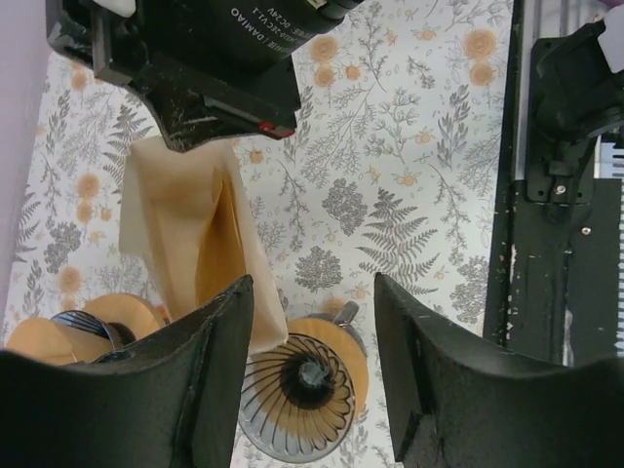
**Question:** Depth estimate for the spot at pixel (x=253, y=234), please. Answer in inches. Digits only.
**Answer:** 10

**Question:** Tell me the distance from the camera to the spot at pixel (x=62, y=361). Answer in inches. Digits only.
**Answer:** 15

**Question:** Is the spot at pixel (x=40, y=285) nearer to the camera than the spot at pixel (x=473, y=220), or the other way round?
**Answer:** spot at pixel (x=473, y=220)

